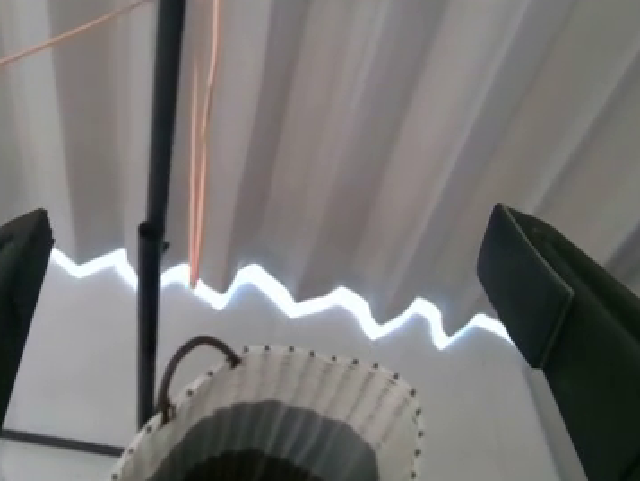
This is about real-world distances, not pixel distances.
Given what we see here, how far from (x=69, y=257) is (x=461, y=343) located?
3.284 ft

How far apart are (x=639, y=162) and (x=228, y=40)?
0.756 meters

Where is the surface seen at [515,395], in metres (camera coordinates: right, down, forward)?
(0.458, 0.372, 1.483)

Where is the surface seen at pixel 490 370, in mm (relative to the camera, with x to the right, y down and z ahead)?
(406, 318, 1505)

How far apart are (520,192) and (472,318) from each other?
0.408m

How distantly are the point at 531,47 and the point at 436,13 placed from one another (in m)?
0.163

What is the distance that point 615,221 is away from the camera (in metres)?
1.220

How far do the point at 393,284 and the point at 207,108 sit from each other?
62.4cm

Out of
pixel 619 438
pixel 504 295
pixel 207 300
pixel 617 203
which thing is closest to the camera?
pixel 619 438

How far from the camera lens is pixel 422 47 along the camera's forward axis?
3.276 ft

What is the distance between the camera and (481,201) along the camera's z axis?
1227 mm

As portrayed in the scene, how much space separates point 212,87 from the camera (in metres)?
1.039

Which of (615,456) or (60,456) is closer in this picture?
(615,456)

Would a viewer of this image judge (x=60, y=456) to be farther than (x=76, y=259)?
No

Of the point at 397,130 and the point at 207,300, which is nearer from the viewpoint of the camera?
the point at 397,130

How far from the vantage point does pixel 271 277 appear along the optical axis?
4.709 feet

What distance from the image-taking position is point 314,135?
44.51 inches

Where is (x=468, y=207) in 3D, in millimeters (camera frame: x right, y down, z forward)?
(293, -67, 1240)

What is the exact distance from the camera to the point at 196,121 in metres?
1.070

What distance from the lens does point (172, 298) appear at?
137.0cm

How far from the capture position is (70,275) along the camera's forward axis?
1341mm

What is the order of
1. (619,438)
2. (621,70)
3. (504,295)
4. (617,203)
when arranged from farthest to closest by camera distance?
(617,203) → (621,70) → (504,295) → (619,438)

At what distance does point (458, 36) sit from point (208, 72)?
41.9 centimetres
